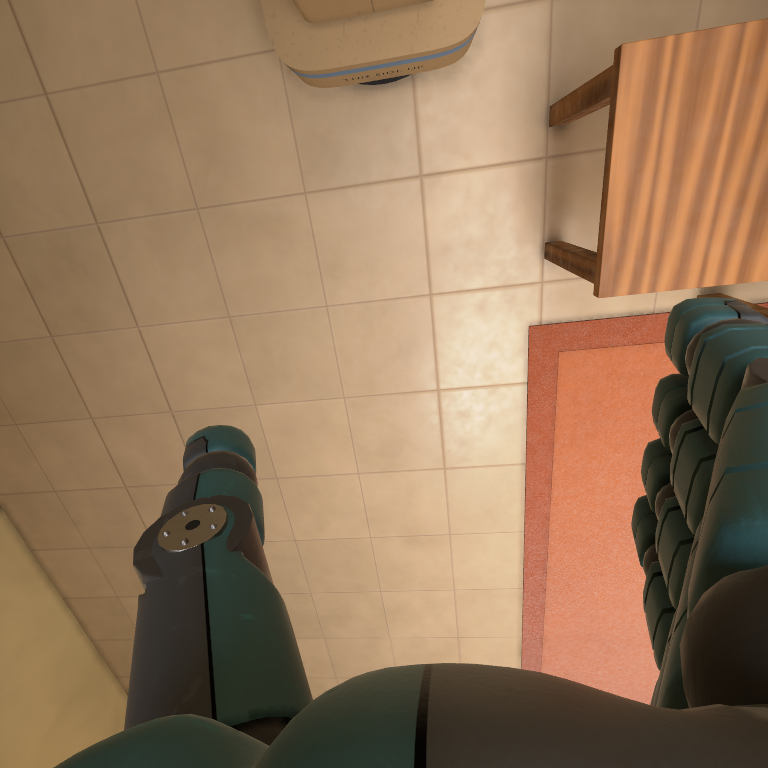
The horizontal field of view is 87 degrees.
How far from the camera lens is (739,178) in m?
0.76

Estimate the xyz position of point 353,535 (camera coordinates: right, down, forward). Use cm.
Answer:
(-14.0, 69.6, 185.6)

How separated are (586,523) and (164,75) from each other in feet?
7.07

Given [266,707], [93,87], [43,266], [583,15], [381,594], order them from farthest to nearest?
[381,594], [43,266], [93,87], [583,15], [266,707]

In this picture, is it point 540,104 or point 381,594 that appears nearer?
point 540,104

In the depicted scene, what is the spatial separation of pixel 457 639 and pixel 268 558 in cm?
107.6

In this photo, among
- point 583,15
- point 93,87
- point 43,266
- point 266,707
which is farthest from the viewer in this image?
point 43,266

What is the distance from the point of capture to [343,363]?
1493 millimetres

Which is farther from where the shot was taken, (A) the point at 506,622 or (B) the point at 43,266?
(A) the point at 506,622

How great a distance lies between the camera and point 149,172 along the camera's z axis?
1.26 m

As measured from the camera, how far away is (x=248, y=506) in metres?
0.12

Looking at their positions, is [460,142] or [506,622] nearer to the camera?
[460,142]

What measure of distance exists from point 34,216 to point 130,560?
1614 millimetres

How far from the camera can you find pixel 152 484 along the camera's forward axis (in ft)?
5.96

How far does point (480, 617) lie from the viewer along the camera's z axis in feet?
6.66

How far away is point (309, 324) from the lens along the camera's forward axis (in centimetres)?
143.9

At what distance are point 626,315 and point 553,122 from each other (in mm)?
643

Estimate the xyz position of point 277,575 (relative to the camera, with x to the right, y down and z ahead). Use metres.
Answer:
(-0.530, 0.953, 2.009)

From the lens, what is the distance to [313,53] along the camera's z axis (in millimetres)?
946

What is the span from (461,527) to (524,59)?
166.1cm

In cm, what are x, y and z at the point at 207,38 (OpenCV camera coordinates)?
(-48.5, -95.0, 111.0)

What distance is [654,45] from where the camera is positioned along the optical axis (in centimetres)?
68.7

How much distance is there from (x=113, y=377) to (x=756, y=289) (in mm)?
2285
